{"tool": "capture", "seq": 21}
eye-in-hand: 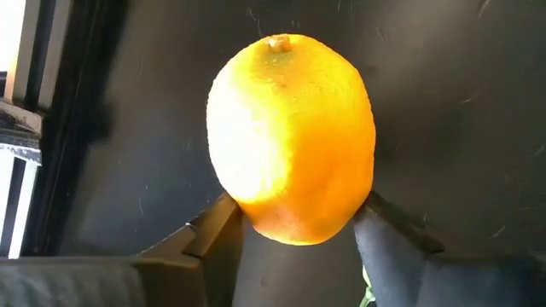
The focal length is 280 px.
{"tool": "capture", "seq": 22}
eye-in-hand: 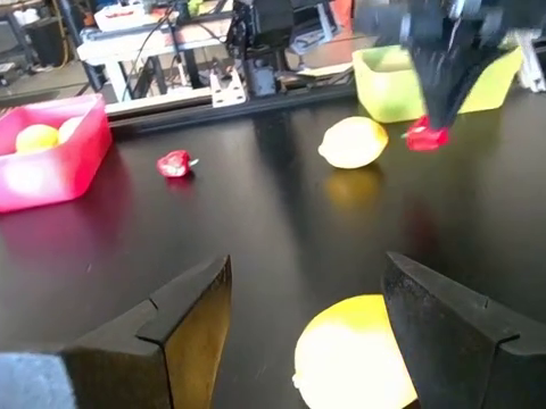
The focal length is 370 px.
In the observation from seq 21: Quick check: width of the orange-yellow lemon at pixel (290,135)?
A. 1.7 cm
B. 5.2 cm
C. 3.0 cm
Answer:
B.
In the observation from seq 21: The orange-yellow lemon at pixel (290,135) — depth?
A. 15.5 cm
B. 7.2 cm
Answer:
B.
